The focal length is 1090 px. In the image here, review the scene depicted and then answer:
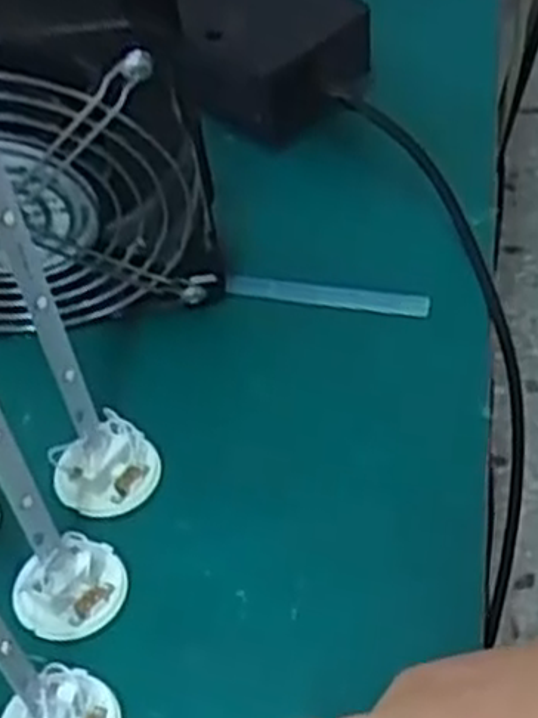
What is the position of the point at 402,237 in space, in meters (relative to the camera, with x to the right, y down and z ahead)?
(0.058, -0.051, 0.477)

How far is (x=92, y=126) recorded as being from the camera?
0.368 metres

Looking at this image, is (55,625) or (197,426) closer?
(55,625)

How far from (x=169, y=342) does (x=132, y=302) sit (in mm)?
21

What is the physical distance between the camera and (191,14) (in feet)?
1.703

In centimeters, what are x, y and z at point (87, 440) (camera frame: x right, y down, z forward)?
(-6.4, 3.0, 39.4)

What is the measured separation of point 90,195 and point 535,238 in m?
1.171

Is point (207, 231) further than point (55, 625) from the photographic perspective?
Yes

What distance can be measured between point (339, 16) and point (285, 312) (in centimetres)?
14.7

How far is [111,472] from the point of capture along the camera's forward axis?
0.403 metres

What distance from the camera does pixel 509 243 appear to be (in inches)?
58.24

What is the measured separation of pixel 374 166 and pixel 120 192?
5.74 inches

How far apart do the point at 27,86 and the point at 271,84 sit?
168mm

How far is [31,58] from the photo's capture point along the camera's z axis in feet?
1.160

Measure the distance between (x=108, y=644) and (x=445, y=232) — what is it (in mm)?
225

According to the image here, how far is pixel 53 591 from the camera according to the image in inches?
14.47

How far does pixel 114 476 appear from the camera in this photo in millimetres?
404

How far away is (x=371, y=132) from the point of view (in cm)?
49.0

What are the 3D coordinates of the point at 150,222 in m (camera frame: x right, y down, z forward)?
(-0.043, -0.048, 0.414)

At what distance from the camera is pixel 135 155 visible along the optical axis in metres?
0.381
